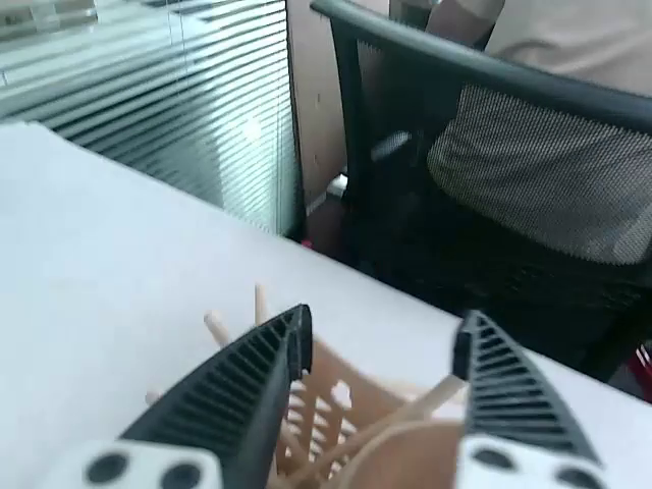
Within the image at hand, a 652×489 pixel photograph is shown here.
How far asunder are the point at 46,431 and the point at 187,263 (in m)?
0.175

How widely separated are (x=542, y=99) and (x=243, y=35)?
721 mm

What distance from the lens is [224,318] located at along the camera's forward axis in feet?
1.291

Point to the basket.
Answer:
[326, 409]

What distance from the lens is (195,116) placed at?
929mm

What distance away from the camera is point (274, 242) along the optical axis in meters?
0.468

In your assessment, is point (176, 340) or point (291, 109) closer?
point (176, 340)

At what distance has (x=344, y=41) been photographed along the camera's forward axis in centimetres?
49.8

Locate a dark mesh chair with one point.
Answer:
[489,153]

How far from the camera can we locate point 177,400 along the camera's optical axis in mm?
90

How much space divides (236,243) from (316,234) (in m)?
0.796

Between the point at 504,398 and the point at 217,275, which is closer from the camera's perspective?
the point at 504,398

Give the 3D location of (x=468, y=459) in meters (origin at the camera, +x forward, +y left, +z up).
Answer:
(0.072, -0.020, -0.034)

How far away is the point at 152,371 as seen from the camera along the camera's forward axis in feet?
1.153

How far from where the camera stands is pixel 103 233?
1.485ft

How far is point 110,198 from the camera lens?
1.611 feet

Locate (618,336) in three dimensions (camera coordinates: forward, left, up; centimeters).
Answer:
(61.3, -37.4, -12.2)

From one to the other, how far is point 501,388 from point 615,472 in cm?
32.4

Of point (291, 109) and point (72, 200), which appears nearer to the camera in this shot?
point (72, 200)
